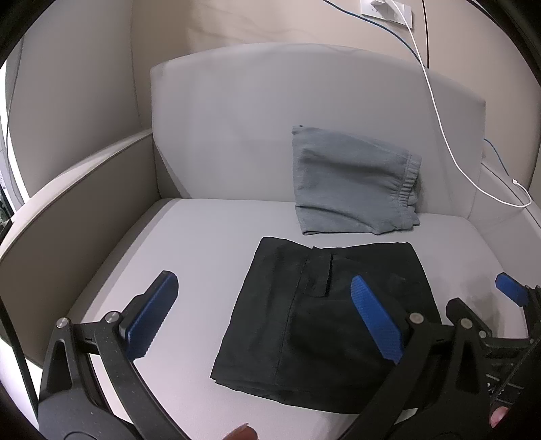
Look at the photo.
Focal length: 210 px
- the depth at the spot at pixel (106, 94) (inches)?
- 15.1 in
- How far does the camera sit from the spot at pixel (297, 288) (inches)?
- 12.6 in
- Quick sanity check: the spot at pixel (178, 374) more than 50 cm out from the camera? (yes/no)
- no
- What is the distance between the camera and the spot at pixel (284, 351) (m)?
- 0.238 m
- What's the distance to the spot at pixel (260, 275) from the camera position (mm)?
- 344 mm
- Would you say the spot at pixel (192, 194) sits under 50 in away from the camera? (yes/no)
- yes
